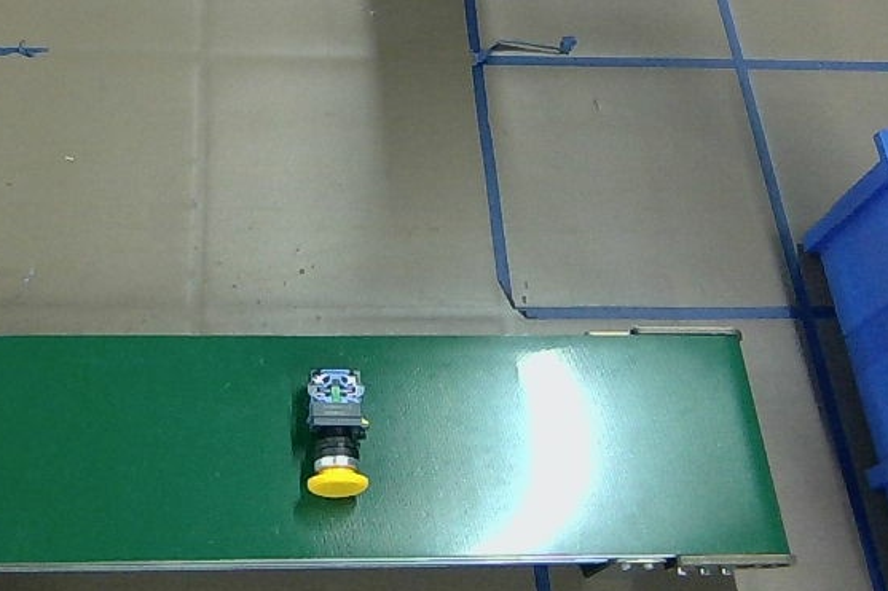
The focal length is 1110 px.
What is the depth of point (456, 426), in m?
0.752
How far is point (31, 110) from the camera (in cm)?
94.0
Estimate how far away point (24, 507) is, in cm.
71.3
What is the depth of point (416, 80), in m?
0.971
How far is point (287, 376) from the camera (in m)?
0.762
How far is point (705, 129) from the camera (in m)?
0.960
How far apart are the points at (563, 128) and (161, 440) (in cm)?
44.1
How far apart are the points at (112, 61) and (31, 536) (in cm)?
41.5
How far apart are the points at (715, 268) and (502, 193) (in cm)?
17.9
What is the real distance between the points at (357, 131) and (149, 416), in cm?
31.8
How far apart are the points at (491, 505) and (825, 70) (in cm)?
53.5
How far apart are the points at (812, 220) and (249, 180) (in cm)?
46.2
